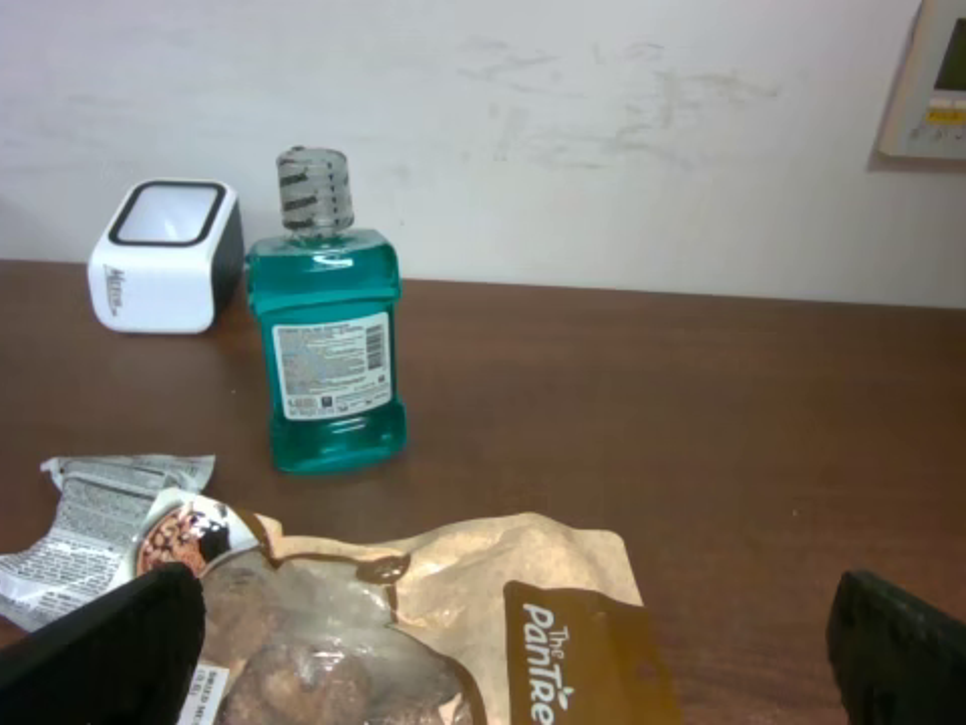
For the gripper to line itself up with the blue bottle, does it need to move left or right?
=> left
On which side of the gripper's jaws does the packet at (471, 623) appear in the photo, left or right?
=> left
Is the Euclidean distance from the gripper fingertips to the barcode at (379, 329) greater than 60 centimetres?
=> No
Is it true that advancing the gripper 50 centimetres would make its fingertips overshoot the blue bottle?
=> Yes
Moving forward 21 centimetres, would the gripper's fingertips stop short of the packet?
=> No
